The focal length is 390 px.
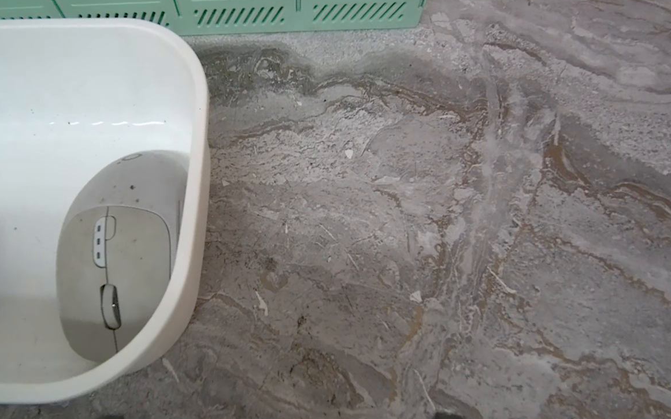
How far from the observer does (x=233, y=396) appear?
0.18m

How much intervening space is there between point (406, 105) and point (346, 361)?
15.2cm

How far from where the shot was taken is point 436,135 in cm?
25.1

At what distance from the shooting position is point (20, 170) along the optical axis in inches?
8.65

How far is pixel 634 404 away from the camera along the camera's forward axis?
20.2 centimetres

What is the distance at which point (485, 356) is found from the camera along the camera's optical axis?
20.4 centimetres

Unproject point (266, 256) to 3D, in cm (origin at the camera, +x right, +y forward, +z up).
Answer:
(-3.9, 21.2, -2.4)

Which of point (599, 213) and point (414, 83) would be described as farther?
point (414, 83)

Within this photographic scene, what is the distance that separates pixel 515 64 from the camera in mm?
277

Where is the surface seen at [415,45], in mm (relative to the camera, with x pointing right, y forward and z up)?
(53, 278, 105)

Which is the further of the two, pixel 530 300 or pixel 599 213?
pixel 599 213

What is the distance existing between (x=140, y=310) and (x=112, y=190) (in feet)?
0.19

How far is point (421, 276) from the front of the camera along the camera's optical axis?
0.22 metres

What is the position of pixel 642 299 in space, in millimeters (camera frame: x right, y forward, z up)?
(155, 223, -43)

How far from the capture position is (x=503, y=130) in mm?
256

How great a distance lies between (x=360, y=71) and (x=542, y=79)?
0.12 metres

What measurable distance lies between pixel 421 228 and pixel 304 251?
6.7 cm

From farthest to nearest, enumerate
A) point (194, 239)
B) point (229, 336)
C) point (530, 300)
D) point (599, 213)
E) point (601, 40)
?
point (601, 40), point (599, 213), point (530, 300), point (229, 336), point (194, 239)

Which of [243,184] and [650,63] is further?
[650,63]

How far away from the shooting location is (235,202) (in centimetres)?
22.3

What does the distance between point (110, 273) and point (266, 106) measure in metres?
0.14

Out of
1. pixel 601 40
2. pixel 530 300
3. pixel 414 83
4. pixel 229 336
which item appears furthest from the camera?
pixel 601 40

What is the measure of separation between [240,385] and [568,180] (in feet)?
0.70
